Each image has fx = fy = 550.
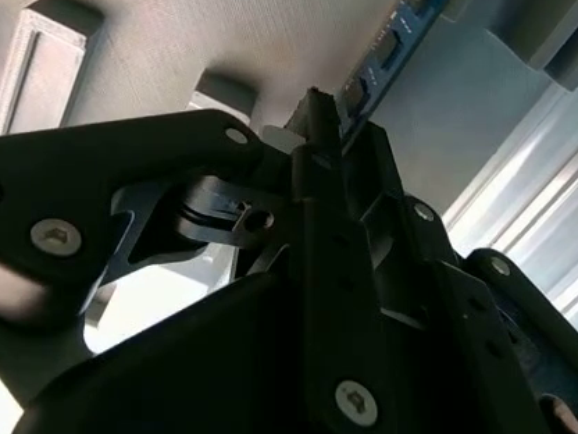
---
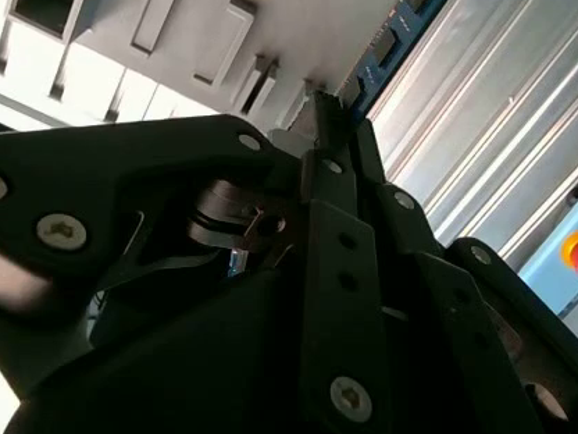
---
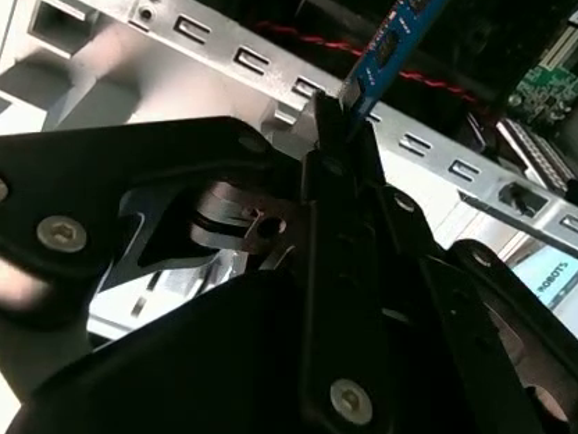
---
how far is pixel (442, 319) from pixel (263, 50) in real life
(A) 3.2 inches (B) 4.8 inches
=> (B) 4.8 inches
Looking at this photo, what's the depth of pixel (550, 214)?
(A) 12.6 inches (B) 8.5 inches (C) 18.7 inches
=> (B) 8.5 inches
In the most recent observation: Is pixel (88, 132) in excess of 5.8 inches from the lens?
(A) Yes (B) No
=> (B) No
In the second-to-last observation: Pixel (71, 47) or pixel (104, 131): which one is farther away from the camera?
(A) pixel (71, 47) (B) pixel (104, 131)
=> (A) pixel (71, 47)
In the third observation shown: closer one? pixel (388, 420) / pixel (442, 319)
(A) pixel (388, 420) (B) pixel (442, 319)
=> (A) pixel (388, 420)
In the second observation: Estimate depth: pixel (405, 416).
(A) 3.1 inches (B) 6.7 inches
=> (A) 3.1 inches
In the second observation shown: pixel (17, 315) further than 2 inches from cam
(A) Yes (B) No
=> (A) Yes
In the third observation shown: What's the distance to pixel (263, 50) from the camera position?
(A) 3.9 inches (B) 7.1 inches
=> (B) 7.1 inches
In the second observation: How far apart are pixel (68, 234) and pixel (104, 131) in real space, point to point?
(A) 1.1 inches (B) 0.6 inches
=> (A) 1.1 inches
